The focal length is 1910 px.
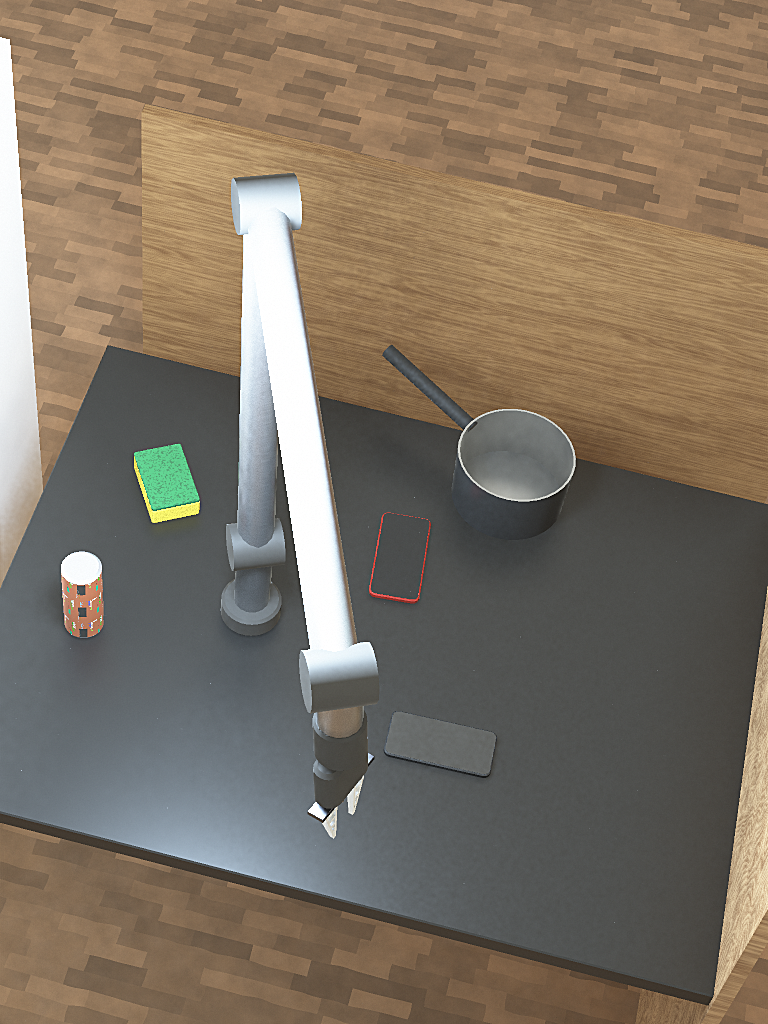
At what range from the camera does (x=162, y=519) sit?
271.1 cm

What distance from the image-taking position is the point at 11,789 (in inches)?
95.98

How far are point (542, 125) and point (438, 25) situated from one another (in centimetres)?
39.6

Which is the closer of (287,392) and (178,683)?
(287,392)

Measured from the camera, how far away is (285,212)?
2.091 m

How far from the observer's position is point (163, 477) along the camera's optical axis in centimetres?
272.1

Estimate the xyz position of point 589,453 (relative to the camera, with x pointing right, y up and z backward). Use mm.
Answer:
(340, 97, -3164)

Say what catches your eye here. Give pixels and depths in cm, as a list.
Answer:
- phone (400,558): 270.7 cm

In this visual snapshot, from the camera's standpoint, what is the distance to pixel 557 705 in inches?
102.10

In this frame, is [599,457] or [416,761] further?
[599,457]

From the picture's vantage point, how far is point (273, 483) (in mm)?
2412

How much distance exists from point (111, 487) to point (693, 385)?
92.1cm

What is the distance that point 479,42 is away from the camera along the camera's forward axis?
4.453m

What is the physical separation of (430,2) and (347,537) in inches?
86.17

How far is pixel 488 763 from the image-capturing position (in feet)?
8.264

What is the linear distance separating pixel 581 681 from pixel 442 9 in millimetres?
2369

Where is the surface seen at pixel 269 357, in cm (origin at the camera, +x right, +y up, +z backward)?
(-12.2, 16.4, -202.9)

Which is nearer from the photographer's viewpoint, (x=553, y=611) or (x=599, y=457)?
(x=553, y=611)
